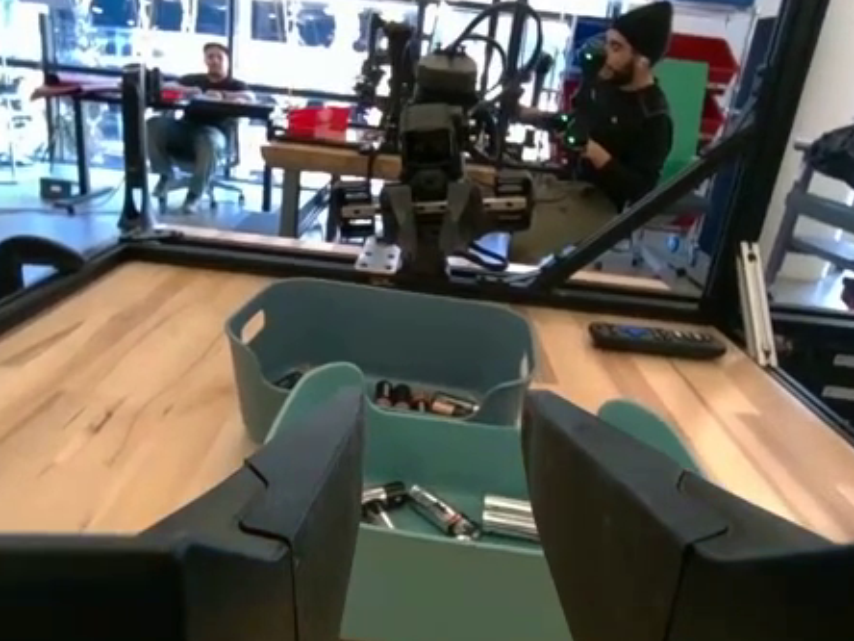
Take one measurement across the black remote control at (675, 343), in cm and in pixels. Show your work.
Actual span ≈ 13.5 cm
Endpoints: (590, 333), (726, 349)
Apparent span = √((726 − 590)² + (349 − 333)²) = 137 px
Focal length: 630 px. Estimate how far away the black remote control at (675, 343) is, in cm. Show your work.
Distance from the camera = focal length × actual span / apparent span = 630 × 13.5 / 137 = 62.1 cm
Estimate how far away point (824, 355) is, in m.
0.726
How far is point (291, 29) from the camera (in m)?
3.326
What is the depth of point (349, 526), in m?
0.086
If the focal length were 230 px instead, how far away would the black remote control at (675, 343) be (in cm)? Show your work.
Distance from the camera = focal length × actual span / apparent span = 230 × 13.5 / 137 = 22.7 cm
